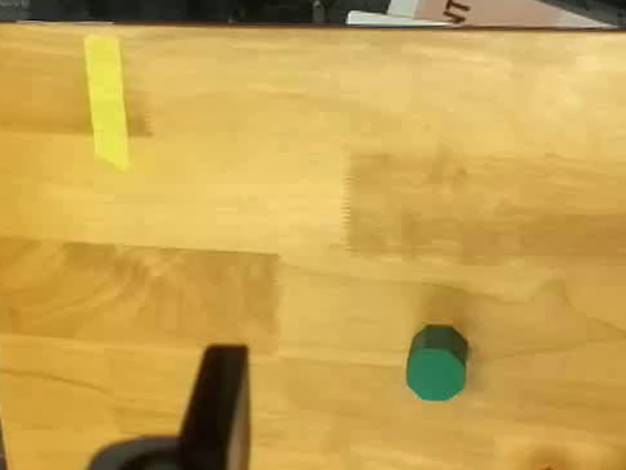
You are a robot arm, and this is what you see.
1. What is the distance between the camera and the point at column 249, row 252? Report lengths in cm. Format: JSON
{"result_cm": 64.0}
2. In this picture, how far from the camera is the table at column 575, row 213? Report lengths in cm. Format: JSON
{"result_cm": 58.3}
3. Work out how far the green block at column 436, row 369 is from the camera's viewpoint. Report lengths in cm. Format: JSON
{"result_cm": 59.1}
